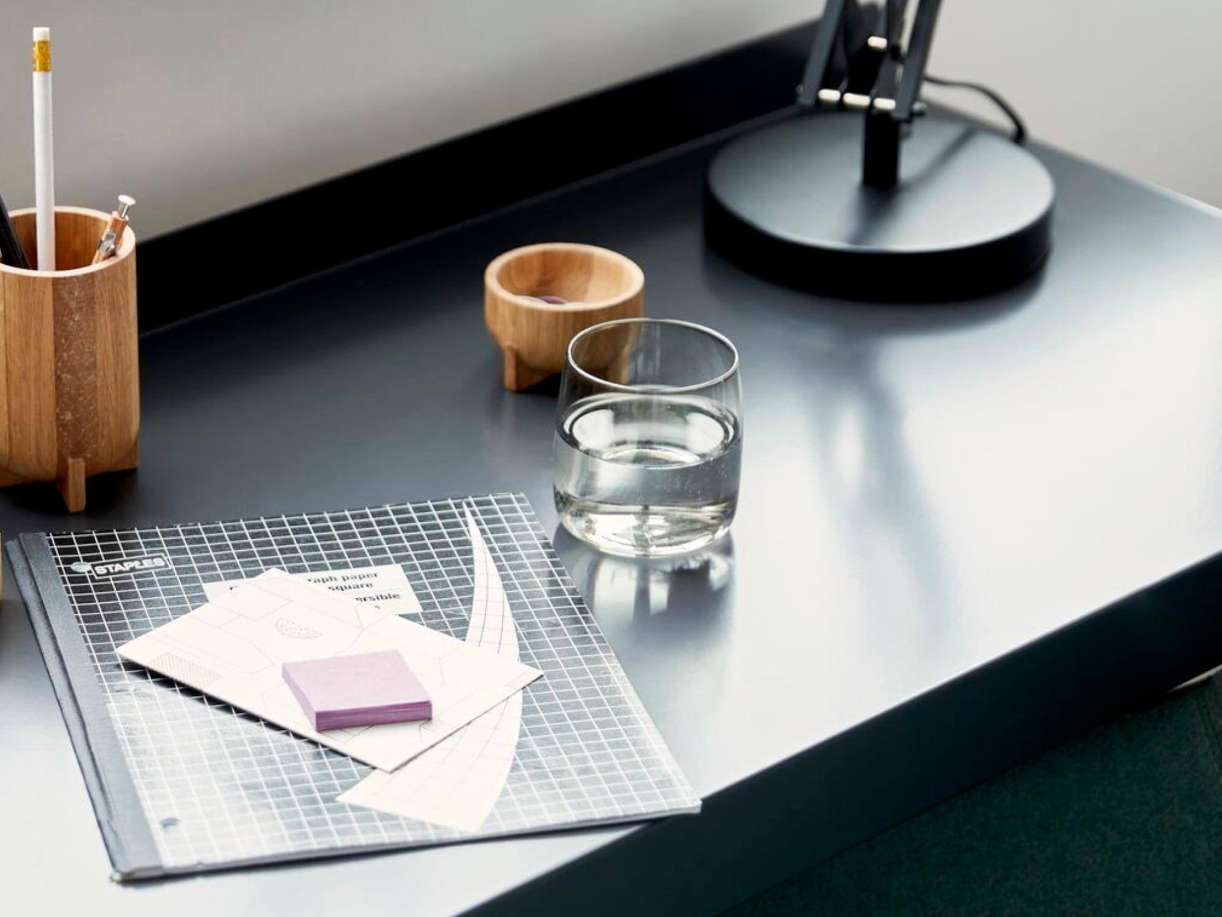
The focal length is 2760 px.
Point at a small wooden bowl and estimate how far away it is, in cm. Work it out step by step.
Location: (548, 321)
Opposite edges: (492, 338), (627, 258)
Apparent size = √((627 - 492)² + (338 - 258)²) = 157 px
Real size ≈ 7.9 cm
Depth = focal length · real size / apparent size = 2760 · 7.9 / 157 = 138.9 cm
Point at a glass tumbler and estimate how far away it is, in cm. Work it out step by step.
Location: (647, 435)
Opposite edges: (640, 555), (655, 318)
Apparent size = √((655 - 640)² + (555 - 318)²) = 237 px
Real size ≈ 10.8 cm
Depth = focal length · real size / apparent size = 2760 · 10.8 / 237 = 125.8 cm
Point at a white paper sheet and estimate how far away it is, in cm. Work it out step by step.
Location: (324, 628)
Opposite edges: (126, 643), (518, 691)
Apparent size = √((518 - 126)² + (691 - 643)²) = 395 px
Real size ≈ 16.7 cm
Depth = focal length · real size / apparent size = 2760 · 16.7 / 395 = 116.7 cm
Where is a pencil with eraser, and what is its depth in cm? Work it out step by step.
Location: (43, 150)
Opposite edges: (43, 25), (45, 268)
Apparent size = √((45 - 43)² + (268 - 25)²) = 243 px
Real size ≈ 10.8 cm
Depth = focal length · real size / apparent size = 2760 · 10.8 / 243 = 122.7 cm
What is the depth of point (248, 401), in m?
1.375
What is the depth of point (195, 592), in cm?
120.4
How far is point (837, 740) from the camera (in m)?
1.139
